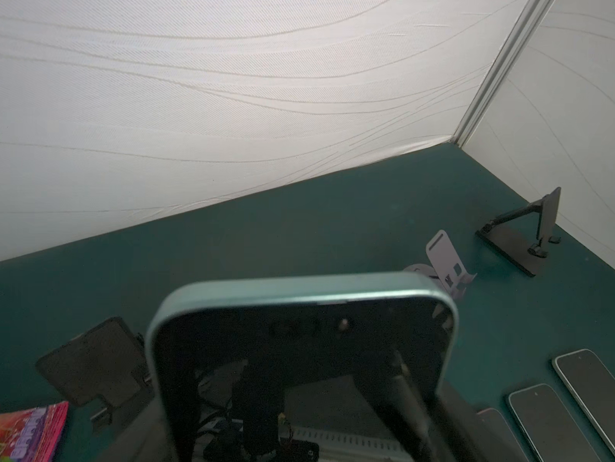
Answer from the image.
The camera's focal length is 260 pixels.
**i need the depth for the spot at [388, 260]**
Maybe 0.474 meters.

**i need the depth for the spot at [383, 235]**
Maybe 0.506 meters.

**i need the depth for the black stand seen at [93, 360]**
Maybe 0.246 meters.

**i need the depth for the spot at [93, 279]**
Maybe 0.399 meters.

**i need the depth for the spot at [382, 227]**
Maybe 0.518 meters.

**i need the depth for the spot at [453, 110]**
Maybe 0.667 meters.

